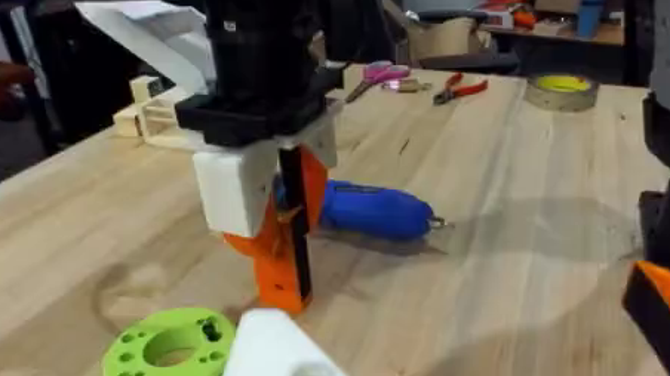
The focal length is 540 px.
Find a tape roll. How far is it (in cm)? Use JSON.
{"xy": [564, 92], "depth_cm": 78.3}
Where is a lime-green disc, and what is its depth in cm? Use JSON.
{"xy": [165, 358], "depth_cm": 38.3}
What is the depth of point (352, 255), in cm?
49.4
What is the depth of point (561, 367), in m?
0.377
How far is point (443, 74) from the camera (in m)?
0.937
